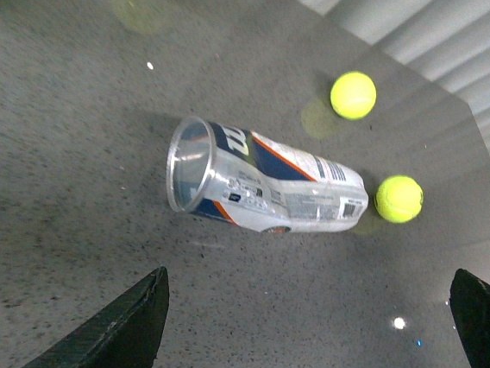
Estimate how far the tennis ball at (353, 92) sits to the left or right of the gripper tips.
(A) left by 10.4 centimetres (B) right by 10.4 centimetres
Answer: B
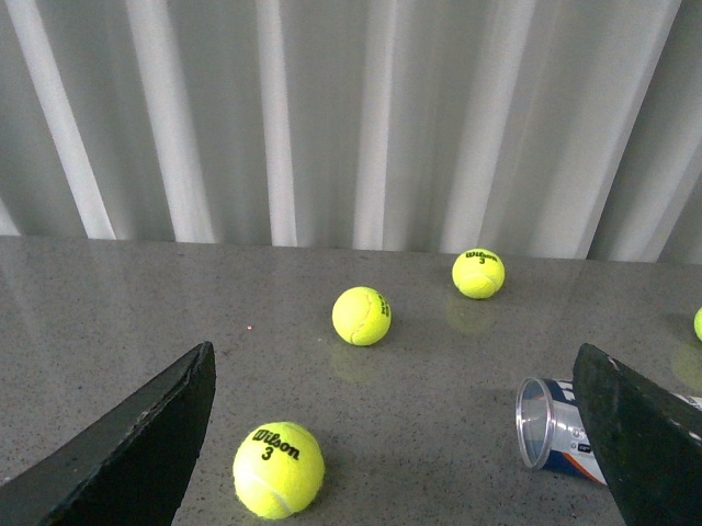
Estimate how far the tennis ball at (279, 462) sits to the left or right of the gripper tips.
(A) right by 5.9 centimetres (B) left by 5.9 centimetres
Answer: B
